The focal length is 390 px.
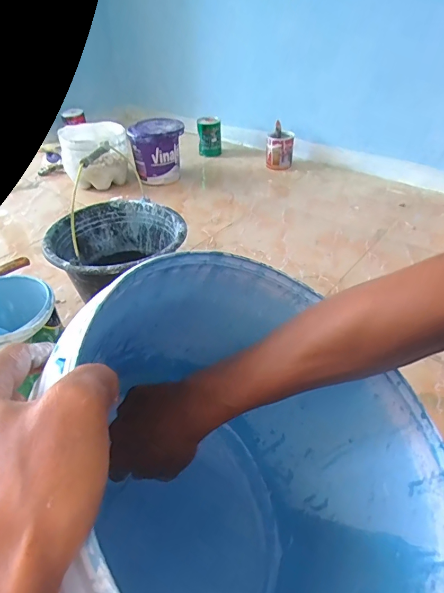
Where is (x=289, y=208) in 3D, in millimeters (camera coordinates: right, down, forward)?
(215, -283, 1254)

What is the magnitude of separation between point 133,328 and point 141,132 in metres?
1.18

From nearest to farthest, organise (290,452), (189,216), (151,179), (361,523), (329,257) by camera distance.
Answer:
(361,523), (290,452), (329,257), (189,216), (151,179)

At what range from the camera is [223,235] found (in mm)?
1149

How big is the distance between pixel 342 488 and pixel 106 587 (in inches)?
11.66

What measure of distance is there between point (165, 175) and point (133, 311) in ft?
4.13

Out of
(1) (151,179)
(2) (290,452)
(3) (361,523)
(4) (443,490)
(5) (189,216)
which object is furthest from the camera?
(1) (151,179)

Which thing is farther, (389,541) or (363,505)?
(363,505)

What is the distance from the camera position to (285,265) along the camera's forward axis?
3.464 feet

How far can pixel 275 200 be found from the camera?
4.227 feet

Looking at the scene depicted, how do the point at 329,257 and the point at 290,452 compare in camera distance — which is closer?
the point at 290,452

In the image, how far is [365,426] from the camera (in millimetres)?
380

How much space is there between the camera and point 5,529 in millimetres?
132

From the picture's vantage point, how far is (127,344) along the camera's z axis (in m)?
0.37

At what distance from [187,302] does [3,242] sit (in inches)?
40.36

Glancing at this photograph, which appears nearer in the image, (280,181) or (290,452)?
(290,452)

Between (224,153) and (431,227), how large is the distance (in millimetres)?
922

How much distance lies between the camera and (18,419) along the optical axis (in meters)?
0.15

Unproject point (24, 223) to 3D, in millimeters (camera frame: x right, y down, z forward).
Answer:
(-630, -234, 1250)

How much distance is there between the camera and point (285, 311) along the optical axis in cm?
39.3

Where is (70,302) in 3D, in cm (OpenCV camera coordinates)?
(-36.7, 1.5, 95.1)

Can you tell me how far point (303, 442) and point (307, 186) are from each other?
1031 millimetres

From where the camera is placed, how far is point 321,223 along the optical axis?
1.19 m
